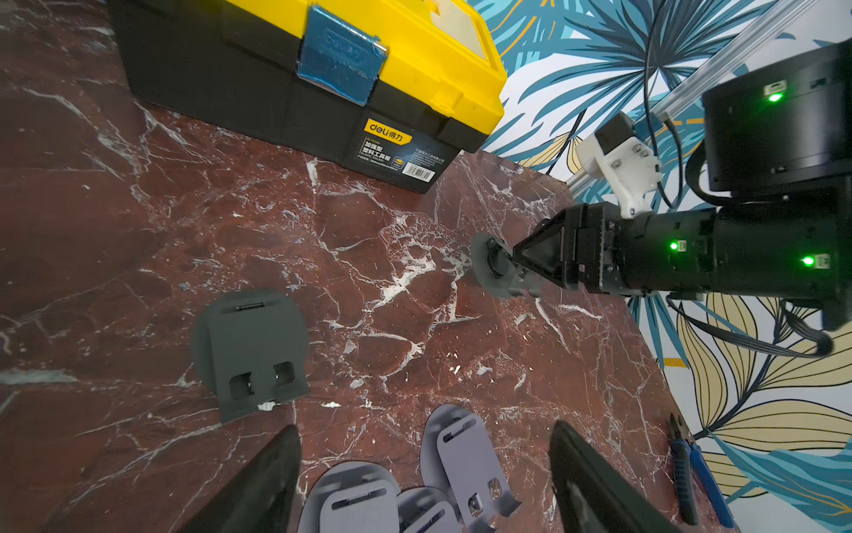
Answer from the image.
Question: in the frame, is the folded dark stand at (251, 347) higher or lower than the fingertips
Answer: higher

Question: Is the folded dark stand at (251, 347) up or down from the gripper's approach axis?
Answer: down

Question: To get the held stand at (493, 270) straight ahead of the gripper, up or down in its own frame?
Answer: down

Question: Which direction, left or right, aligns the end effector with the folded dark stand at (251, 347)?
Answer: left

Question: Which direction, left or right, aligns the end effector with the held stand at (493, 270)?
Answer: right

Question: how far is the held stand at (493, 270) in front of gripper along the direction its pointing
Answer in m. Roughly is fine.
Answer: 0.27 m

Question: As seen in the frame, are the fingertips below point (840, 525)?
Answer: no

